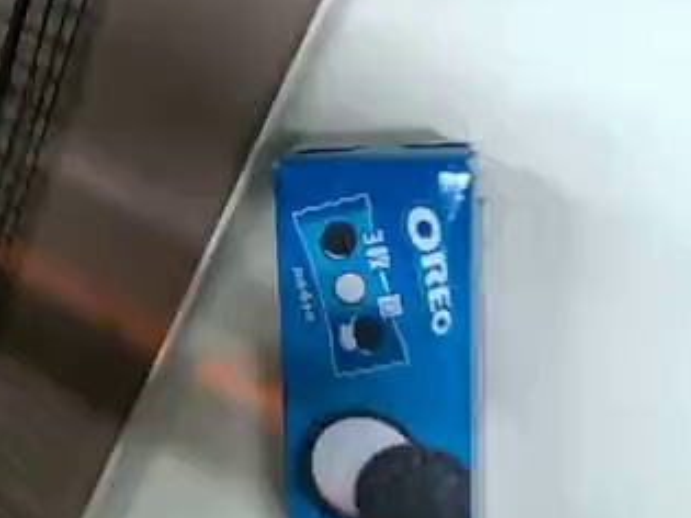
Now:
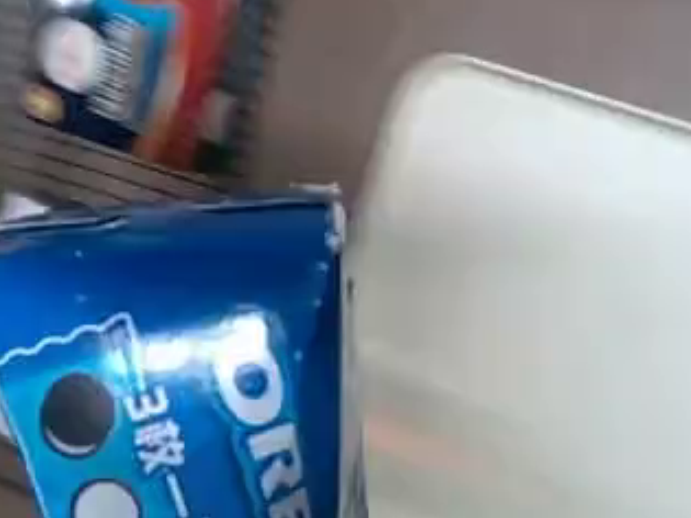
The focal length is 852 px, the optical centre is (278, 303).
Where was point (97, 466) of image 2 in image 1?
moved
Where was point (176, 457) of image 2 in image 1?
moved
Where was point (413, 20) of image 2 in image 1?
out of view
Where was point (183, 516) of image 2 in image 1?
moved
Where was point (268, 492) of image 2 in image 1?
moved
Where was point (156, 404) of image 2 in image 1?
moved
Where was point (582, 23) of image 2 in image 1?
out of view
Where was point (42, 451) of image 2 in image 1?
moved
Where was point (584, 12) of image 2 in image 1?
out of view
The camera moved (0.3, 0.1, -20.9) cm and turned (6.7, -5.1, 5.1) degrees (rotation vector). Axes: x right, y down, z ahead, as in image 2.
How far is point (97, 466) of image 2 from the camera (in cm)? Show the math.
Same point in image 1: it moved, so can't triangulate
Estimated depth ≈ 11.2 cm
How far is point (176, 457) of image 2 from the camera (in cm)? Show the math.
Same point in image 1: it moved, so can't triangulate
Estimated depth ≈ 11.1 cm
